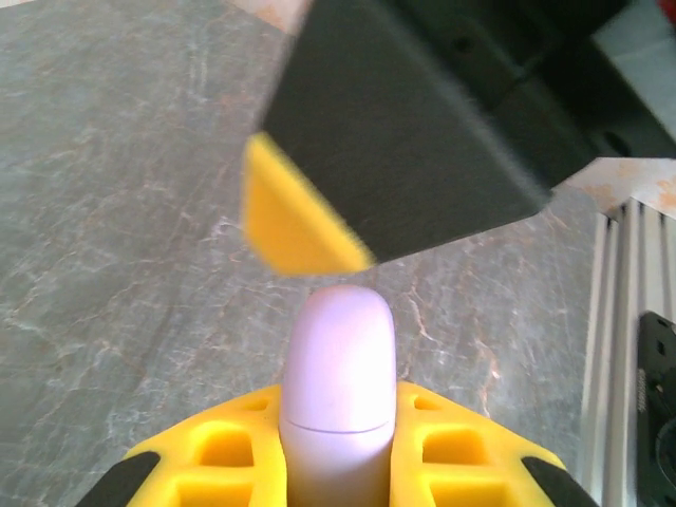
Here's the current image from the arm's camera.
Find the depth of the point at (637,319). Use inches.
16.4 in
Distance of the point at (53,183) relative to the point at (354,391) (inches)?
14.2 in
Depth check: which is nearer the camera, the point at (175,357) or the point at (495,157)?
The point at (495,157)
The point at (53,183) vs the point at (157,113), which is nearer the lens?
The point at (53,183)
